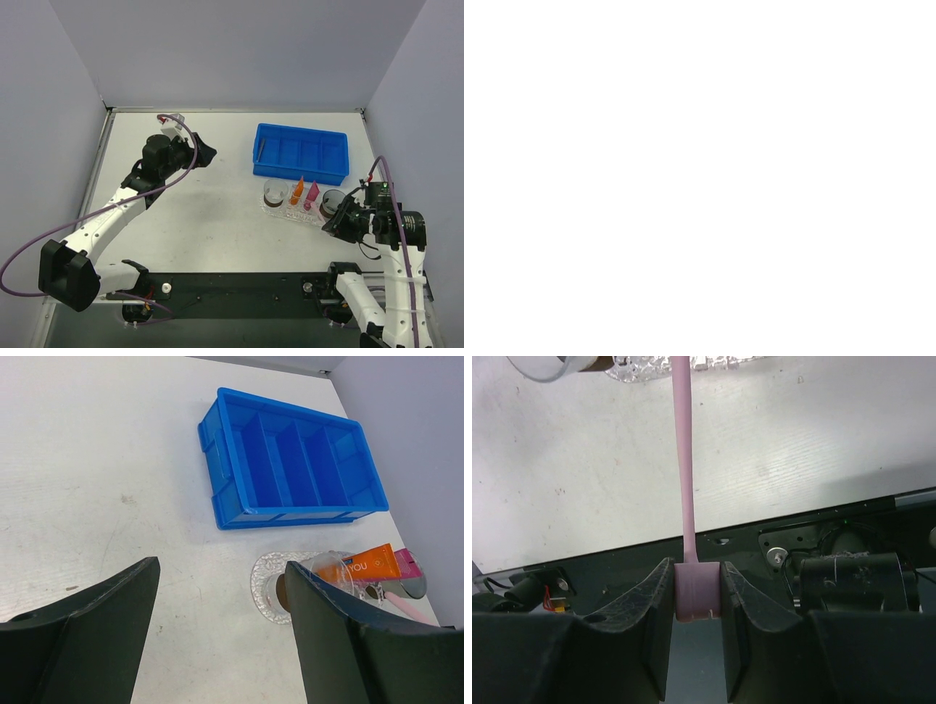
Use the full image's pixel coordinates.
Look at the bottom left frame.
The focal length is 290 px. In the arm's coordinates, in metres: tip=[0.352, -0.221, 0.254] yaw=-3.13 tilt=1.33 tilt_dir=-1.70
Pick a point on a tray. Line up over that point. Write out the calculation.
Tray: at (264, 582)
Where the gripper would land: (126, 614)
Error right in the image ≈ 0.201 m
Error up in the image ≈ 0.066 m
Image right, in the arm's axes = (cos(yaw), sin(yaw)) = (cos(-3.13), sin(-3.13)) = (-1.000, -0.012)
Image up, in the arm's axes = (-sin(yaw), cos(yaw)) = (0.012, -1.000)
Move = error right × image right + error up × image up = 0.201 × (-1.000, -0.012) + 0.066 × (0.012, -1.000) = (-0.200, -0.068) m
Target = tip + move = (0.352, -0.221) + (-0.200, -0.068) = (0.152, -0.289) m
Length of the move = √((-0.200)² + (-0.068)²) = 0.211 m
Already lined up (within 0.02 m)? 0.211 ≥ 0.02, so no
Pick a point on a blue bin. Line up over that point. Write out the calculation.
Blue bin: at (290, 465)
Where the gripper would land: (126, 614)
Error right in the image ≈ 0.243 m
Error up in the image ≈ 0.285 m
Image right, in the arm's axes = (cos(yaw), sin(yaw)) = (cos(-3.13), sin(-3.13)) = (-1.000, -0.012)
Image up, in the arm's axes = (-sin(yaw), cos(yaw)) = (0.012, -1.000)
Move = error right × image right + error up × image up = 0.243 × (-1.000, -0.012) + 0.285 × (0.012, -1.000) = (-0.240, -0.288) m
Target = tip + move = (0.352, -0.221) + (-0.240, -0.288) = (0.112, -0.509) m
Length of the move = √((-0.240)² + (-0.288)²) = 0.375 m
Already lined up (within 0.02 m)? 0.375 ≥ 0.02, so no
